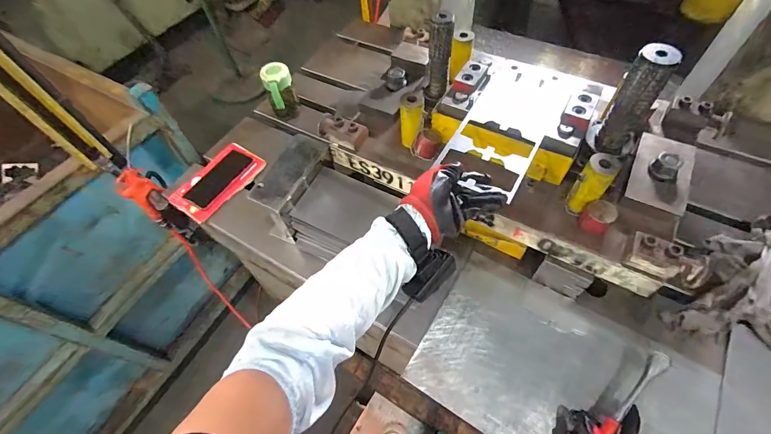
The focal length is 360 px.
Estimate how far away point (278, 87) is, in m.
0.84
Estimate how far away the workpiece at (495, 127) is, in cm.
56.7
